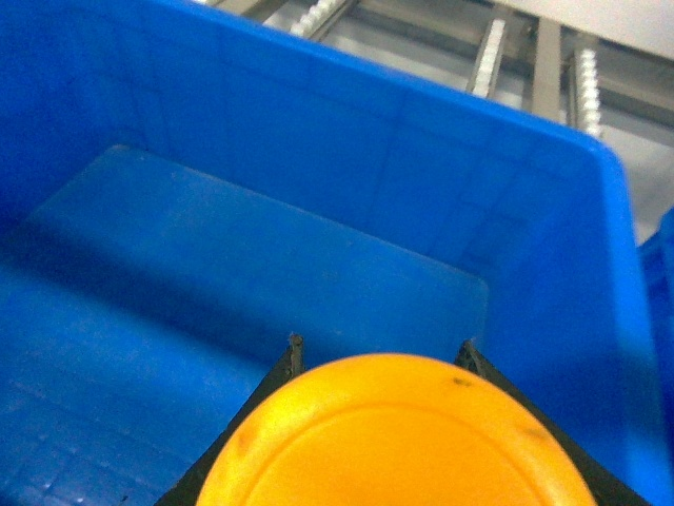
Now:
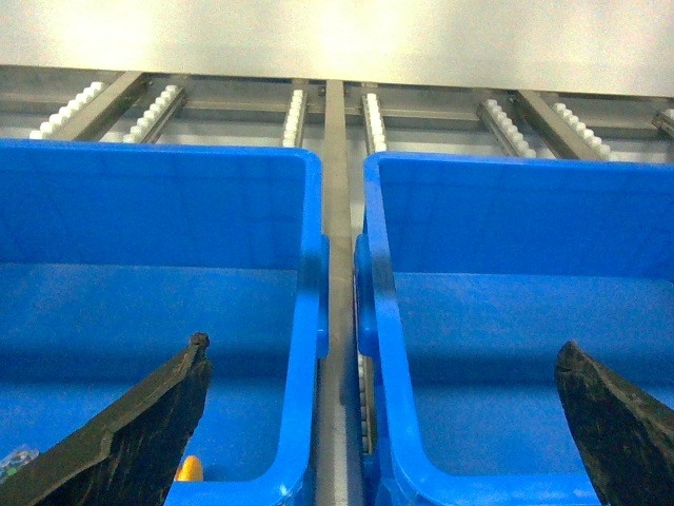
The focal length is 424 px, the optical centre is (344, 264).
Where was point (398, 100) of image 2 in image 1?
[617, 68]
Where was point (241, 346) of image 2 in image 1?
hidden
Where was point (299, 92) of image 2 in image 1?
[501, 23]
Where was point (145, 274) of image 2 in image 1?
[299, 220]
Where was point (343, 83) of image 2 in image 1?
[560, 28]
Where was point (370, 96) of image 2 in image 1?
[587, 53]
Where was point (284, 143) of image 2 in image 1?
[478, 89]
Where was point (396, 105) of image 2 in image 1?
[613, 75]
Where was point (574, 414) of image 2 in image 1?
on the gripper
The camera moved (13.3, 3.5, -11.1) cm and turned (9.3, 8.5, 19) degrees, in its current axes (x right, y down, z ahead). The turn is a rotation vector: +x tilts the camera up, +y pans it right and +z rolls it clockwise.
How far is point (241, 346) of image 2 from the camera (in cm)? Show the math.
Match in image 1: hidden, so can't triangulate
Depth by eye ≈ 43.4 cm
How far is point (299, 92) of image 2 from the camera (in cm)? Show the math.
Match in image 1: (501, 23)
Lens distortion: small
Without the rotation = (501, 23) rotated by (-9.3, -8.5, -19) degrees = (358, 88)
Shift in x = 358 - 299 = 59 px
Pixels from centre = 358 - 344 = 14 px
Depth = (focal length × move right - pixels from centre × move ahead) / shift = (424 × 13.3 - 14 × (-11.1)) / 59 = (5639.2 - (-155.4)) / 59 = 5794.6 / 59 = 98.2 cm
